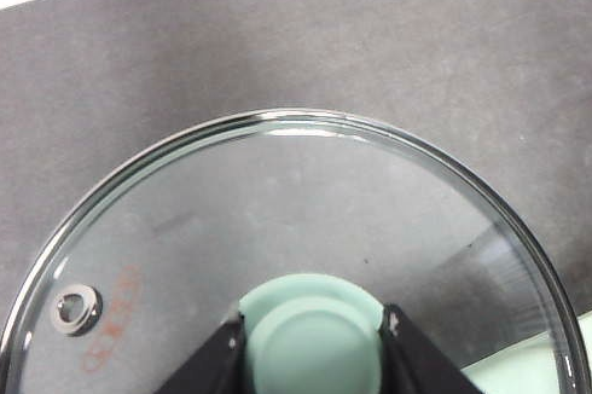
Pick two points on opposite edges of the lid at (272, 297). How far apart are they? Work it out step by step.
True span ≈ 14.7 cm
Opposite edges: (18, 297), (564, 297)
Apparent span = 564 - 18 = 546 px
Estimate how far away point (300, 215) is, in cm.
36.2
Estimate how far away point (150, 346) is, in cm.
34.5
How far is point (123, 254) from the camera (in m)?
0.171
